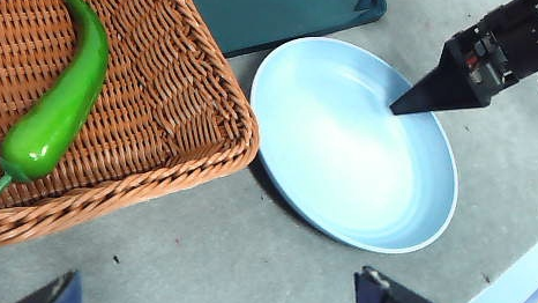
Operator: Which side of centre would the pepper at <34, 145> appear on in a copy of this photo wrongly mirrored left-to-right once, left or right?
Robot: right
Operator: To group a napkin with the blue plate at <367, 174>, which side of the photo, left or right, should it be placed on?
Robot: right
